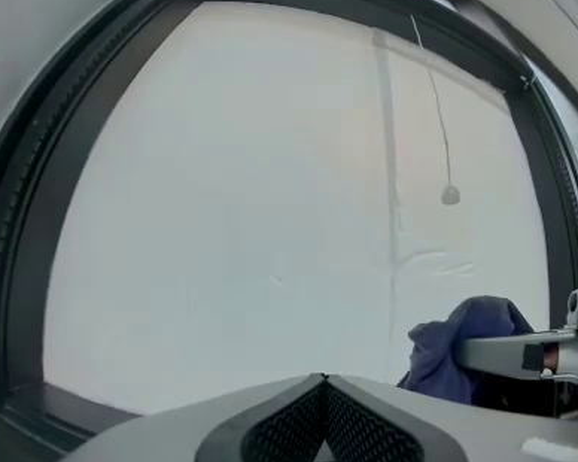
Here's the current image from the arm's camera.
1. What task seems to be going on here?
The robot seems to be wiping a large framed window or panel.
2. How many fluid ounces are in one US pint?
16 US fluid ounces
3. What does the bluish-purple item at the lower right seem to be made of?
It seems to be made of soft fabric.
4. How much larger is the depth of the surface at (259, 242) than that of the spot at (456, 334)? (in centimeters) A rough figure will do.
9 centimetres.
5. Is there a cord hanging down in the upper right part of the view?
Yes, a thin cord with a small weight or pull at its end hangs there.
